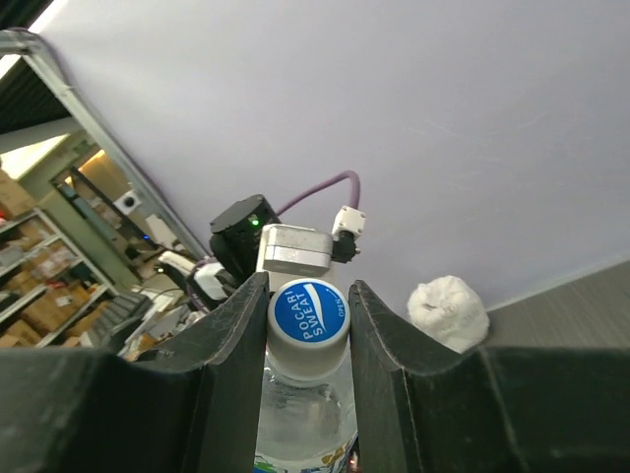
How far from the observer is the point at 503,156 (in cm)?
70.3

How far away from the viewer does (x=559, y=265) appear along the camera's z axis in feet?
2.570

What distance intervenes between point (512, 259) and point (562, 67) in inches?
14.45

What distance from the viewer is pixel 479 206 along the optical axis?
754 mm

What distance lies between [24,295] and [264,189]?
3.478 metres

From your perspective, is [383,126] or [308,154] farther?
[308,154]

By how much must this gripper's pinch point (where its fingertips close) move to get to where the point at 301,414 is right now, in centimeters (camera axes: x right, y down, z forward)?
(-0.3, 5.5, 0.8)

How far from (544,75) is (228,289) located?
613 mm

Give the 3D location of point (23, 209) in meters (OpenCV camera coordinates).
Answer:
(-2.777, -0.252, 3.609)

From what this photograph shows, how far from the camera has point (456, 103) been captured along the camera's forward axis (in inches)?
26.57

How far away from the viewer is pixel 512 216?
753mm

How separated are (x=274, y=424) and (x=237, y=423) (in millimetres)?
78

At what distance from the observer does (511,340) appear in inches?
27.07

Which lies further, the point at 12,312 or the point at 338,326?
the point at 12,312

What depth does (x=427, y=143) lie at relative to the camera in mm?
715

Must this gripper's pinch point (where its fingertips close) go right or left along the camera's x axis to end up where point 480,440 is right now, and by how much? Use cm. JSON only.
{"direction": "right", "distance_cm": 2.0}

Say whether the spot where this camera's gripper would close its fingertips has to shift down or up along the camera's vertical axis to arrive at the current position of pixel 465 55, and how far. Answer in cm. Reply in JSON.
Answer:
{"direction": "up", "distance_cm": 31.9}

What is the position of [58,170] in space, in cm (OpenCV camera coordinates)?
(-312.0, -78.7, 461.6)

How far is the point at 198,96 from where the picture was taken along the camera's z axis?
747mm

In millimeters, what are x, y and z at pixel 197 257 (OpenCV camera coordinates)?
(-279, 51, 903)

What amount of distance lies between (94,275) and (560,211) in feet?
14.077

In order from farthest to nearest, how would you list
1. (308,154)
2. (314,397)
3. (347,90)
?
(308,154) > (347,90) > (314,397)

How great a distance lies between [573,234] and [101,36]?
987mm

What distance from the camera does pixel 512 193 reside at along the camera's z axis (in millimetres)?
732

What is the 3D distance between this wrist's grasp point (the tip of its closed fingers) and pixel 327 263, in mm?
92

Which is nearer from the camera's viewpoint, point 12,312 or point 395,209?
point 395,209

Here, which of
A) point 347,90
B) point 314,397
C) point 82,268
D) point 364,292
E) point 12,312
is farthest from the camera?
point 82,268
